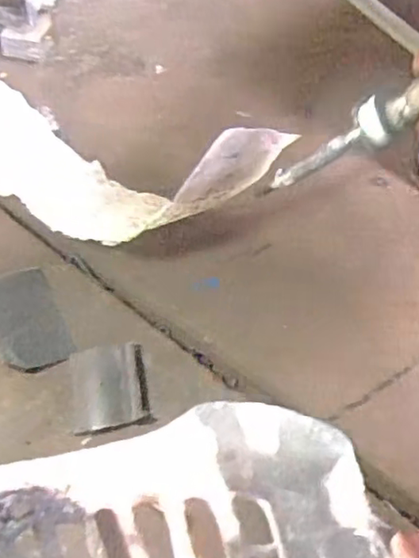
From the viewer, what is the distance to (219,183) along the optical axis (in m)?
0.56

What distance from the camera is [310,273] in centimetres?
64.6

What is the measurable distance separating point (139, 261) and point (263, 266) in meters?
0.13

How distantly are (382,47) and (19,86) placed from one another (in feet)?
1.60

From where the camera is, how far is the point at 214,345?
1.972 ft

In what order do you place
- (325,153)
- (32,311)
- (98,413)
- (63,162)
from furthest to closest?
(63,162), (32,311), (98,413), (325,153)

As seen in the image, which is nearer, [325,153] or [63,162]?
[325,153]

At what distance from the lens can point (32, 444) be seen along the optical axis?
535 millimetres

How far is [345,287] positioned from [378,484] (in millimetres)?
198

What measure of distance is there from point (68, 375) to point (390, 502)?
30.0cm

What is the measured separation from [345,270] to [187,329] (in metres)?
0.18

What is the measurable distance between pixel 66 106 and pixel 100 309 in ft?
0.99

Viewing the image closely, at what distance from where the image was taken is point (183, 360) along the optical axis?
584 mm

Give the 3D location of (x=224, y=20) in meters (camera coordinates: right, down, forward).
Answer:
(0.021, -0.372, 0.875)

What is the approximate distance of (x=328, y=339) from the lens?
0.60m

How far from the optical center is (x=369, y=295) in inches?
24.69

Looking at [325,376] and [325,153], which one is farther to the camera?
[325,376]

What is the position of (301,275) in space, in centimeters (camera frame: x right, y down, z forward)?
(9.7, -0.4, 64.6)

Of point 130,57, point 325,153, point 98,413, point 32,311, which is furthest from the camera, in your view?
point 130,57

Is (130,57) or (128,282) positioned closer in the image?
(128,282)

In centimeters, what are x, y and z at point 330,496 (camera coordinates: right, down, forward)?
(4.8, 8.6, 24.5)

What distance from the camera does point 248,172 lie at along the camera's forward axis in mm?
577

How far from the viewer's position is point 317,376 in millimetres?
579
